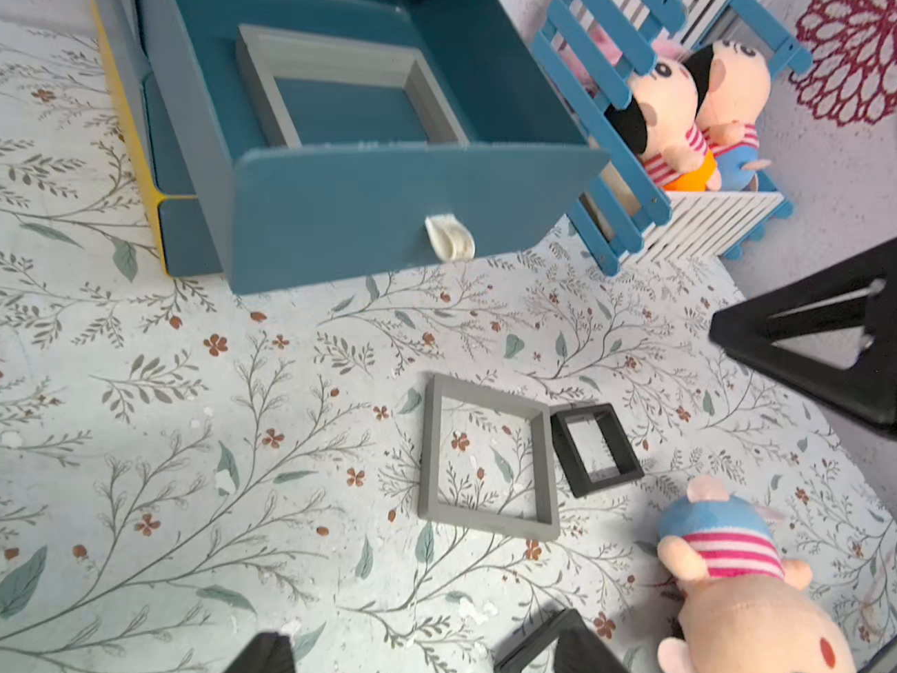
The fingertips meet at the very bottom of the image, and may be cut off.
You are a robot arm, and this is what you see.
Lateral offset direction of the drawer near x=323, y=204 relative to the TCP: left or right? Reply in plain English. The lateral correction needed for the drawer near x=323, y=204 is to the left.
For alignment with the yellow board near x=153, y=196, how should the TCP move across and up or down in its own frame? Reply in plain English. For the TCP to aim directly at the yellow board near x=153, y=196, the required in-plane correction is 6.7 inches left and 2.4 inches up.
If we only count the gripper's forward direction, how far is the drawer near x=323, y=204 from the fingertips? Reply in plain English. Moving straight along its axis, the tool tip reaches the level of the drawer near x=323, y=204 after 4.5 inches.
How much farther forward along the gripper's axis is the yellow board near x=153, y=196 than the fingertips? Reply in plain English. Projected onto the approach axis, the distance from the fingertips to the yellow board near x=153, y=196 comes to 9.4 inches.
